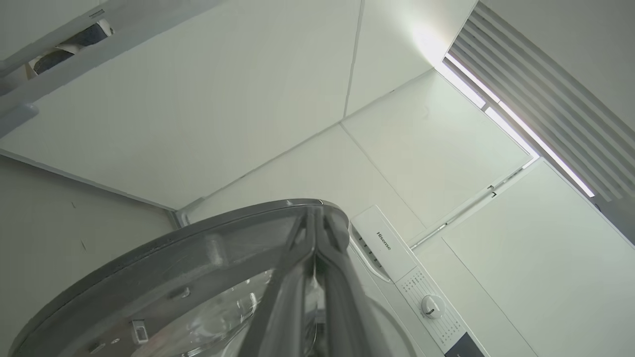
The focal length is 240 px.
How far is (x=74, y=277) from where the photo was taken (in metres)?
0.638

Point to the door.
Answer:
[198,248]
